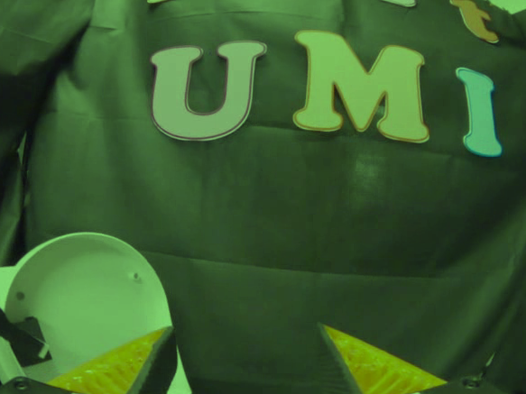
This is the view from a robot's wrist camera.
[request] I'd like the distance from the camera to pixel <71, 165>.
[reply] Depth: 68.3 cm.
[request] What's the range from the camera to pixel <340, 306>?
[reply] Estimated at 66.0 cm.
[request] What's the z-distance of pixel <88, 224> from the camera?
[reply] Depth: 67.6 cm.
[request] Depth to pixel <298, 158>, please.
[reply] Somewhere near 66.2 cm.
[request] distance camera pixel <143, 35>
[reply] It's 70.4 cm away.
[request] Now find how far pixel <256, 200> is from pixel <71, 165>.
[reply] 51.7 cm
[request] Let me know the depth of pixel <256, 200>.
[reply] Somewhere near 67.6 cm.
